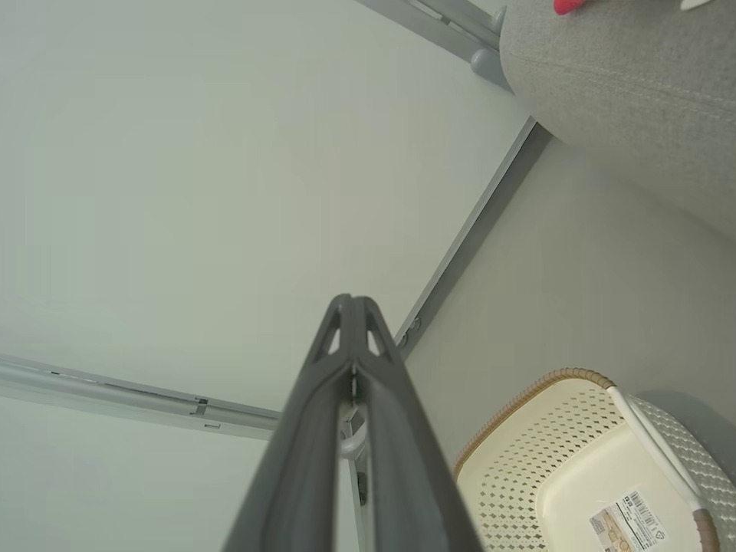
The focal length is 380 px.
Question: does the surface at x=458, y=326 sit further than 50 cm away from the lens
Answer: yes

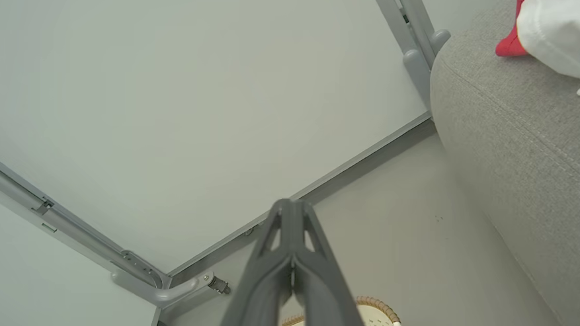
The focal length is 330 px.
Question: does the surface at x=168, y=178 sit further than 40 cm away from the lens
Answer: yes

